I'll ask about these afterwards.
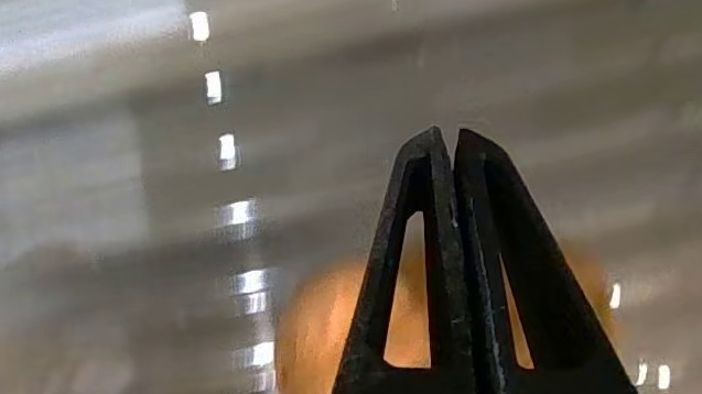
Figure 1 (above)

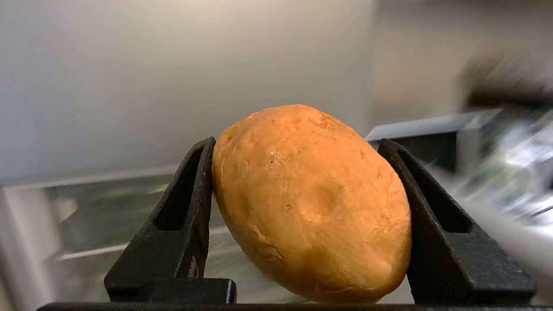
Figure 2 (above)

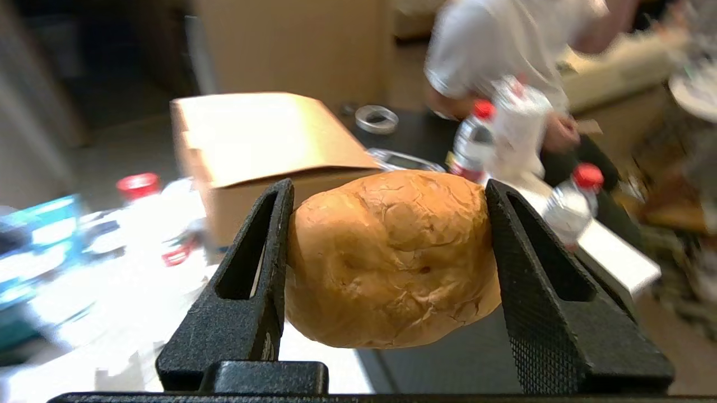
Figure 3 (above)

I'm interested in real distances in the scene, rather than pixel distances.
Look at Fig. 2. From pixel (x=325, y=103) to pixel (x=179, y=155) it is twenty-five centimetres.
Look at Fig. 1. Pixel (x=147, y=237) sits twenty-seven centimetres from the camera.
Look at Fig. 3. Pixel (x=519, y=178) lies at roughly seventy-two centimetres from the camera.
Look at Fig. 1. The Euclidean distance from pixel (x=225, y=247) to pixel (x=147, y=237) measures three centimetres.
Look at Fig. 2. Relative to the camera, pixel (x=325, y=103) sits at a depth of forty-eight centimetres.
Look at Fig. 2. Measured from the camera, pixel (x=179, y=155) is forty-two centimetres away.
